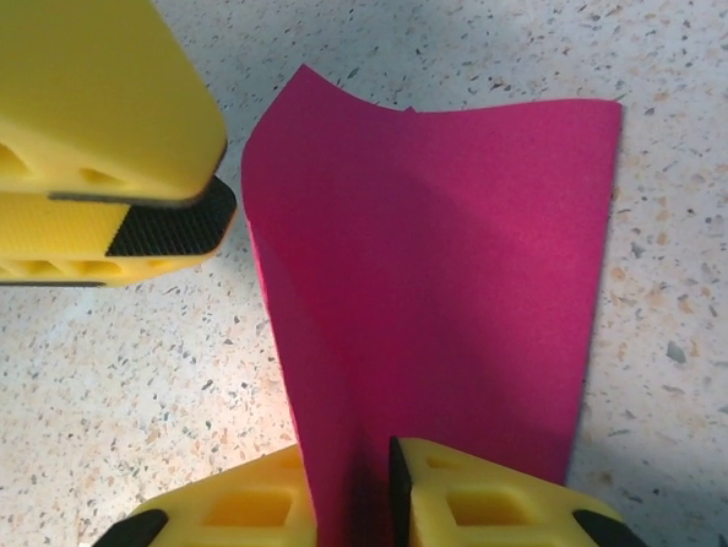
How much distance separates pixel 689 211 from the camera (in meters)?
0.102

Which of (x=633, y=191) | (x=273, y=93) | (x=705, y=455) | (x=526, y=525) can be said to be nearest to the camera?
(x=526, y=525)

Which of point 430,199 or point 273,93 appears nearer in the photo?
point 430,199

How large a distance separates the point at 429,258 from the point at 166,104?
0.244ft

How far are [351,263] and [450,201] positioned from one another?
0.102 feet

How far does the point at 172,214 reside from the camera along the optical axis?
9.9cm

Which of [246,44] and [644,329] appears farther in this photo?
[246,44]

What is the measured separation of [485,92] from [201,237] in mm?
97

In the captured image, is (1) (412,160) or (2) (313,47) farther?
(2) (313,47)

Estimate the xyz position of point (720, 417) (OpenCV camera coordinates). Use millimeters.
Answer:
(63, 25, 83)

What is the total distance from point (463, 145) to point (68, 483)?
16.8 centimetres

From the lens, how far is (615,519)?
6.1cm

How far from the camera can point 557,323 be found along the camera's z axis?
0.338 feet

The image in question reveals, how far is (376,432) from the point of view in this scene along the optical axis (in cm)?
10.9

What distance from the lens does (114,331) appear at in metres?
0.184

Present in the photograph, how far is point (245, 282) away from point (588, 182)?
0.350 feet

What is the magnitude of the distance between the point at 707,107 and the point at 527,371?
7.4 cm

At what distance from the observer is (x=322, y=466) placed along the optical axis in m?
0.074

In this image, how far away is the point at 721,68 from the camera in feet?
0.371

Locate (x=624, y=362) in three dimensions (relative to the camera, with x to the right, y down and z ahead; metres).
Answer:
(0.052, 0.018, 0.095)

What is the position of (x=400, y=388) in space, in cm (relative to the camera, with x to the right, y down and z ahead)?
(0.8, 2.7, 11.2)

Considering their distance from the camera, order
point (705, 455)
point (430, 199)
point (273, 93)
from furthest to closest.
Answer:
1. point (273, 93)
2. point (430, 199)
3. point (705, 455)

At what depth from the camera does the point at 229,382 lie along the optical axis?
0.143m
